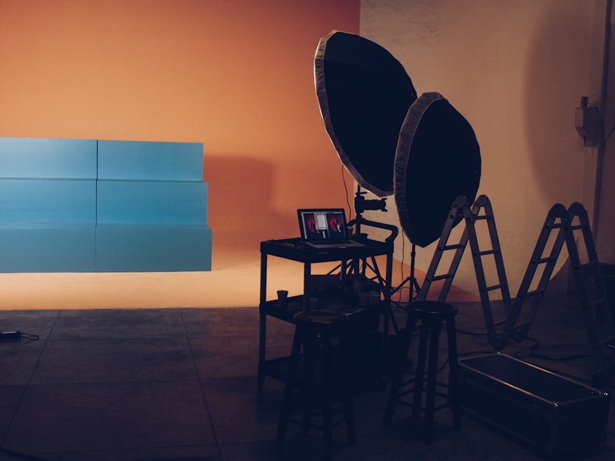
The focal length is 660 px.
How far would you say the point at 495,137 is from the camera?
5568 mm

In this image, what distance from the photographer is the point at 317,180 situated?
7.99 m

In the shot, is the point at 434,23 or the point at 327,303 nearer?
the point at 327,303

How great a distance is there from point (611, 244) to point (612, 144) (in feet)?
2.33

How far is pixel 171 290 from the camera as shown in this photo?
5.12 m

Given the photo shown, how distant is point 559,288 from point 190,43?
479cm

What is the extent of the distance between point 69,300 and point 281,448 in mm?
2854

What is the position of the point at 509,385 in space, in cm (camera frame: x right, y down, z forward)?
(77, 59, 252)

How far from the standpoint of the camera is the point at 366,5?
299 inches

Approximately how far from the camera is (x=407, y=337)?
2.58 metres

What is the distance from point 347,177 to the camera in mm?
8070

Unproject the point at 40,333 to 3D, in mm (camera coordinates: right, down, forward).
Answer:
(-1511, 583, 3693)

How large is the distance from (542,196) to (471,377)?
2.82 m

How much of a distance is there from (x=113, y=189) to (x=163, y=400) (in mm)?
3652

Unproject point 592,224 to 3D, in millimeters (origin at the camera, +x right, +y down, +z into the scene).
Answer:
(2086, -41, 4833)

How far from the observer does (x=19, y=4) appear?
23.0ft

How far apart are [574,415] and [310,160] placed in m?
5.84

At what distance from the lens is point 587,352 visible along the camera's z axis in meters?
3.68

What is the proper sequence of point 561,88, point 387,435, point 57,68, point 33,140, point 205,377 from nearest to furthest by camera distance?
1. point 387,435
2. point 205,377
3. point 561,88
4. point 33,140
5. point 57,68

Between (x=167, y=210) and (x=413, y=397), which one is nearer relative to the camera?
(x=413, y=397)

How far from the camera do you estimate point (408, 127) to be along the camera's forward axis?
2938 mm

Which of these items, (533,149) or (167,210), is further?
(167,210)

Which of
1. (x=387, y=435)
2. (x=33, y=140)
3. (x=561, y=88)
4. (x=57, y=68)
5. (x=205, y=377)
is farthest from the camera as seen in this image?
(x=57, y=68)
